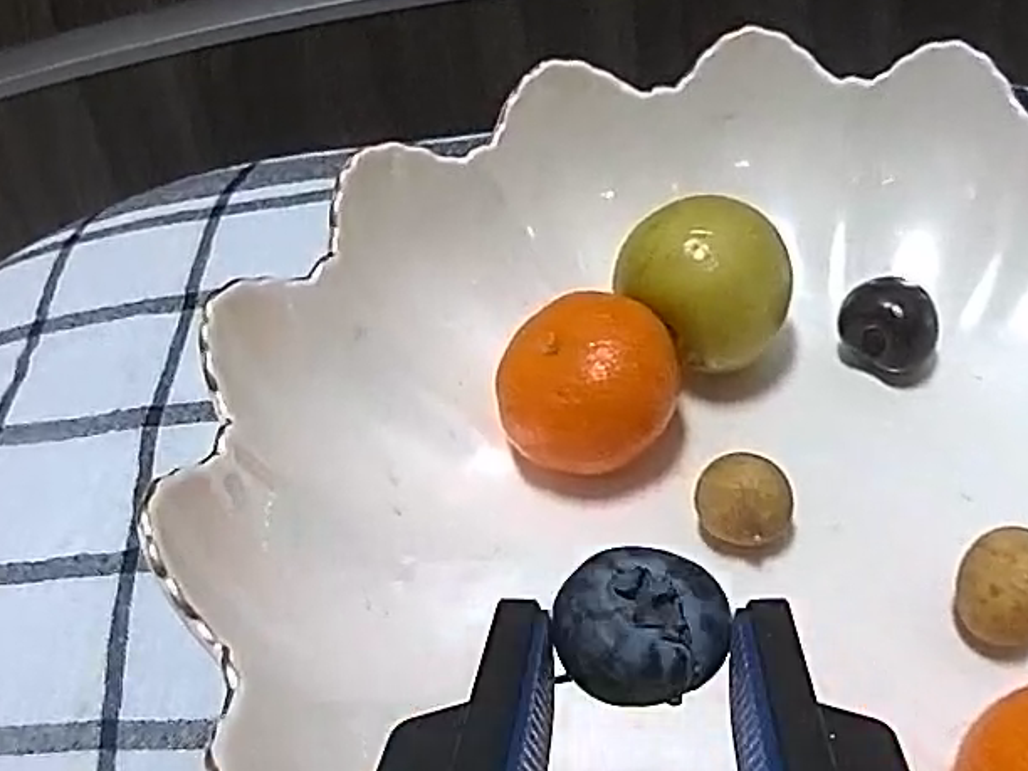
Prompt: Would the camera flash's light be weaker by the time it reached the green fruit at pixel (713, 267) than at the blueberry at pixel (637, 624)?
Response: Yes.

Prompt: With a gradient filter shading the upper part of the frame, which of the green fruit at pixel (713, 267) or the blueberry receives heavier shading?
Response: The green fruit.

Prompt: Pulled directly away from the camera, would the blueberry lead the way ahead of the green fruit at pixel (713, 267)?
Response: No.

